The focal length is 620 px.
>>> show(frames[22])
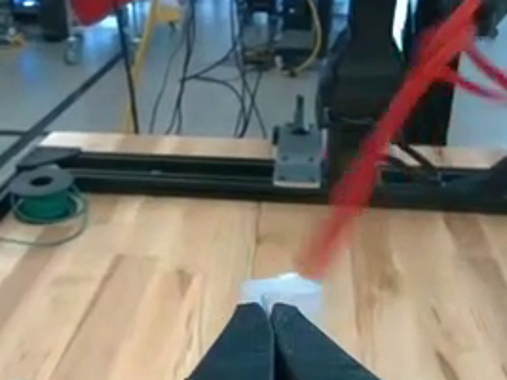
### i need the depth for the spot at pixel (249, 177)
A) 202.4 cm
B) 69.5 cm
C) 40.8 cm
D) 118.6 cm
B

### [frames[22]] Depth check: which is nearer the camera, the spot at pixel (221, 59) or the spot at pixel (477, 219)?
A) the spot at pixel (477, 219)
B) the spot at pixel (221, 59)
A

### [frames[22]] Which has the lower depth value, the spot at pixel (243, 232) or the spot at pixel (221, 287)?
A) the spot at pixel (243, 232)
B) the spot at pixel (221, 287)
B

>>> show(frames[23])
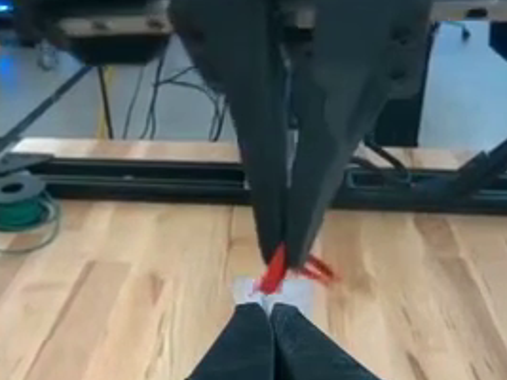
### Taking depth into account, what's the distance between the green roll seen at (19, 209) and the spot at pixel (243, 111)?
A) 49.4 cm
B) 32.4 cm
A

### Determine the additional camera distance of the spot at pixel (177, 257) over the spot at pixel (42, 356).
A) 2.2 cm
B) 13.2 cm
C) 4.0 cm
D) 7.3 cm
B

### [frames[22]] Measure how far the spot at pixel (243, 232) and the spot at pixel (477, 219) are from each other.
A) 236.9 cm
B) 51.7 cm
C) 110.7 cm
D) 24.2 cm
D

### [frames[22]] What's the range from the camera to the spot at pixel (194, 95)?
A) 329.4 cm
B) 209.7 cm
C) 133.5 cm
A

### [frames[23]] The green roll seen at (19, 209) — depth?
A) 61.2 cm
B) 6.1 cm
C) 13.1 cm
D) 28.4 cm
A

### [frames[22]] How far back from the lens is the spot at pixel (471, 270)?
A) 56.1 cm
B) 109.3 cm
A

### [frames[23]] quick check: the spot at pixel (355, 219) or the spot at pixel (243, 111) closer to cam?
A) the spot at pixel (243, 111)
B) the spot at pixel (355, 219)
A

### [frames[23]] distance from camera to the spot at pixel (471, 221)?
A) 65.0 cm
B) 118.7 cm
A

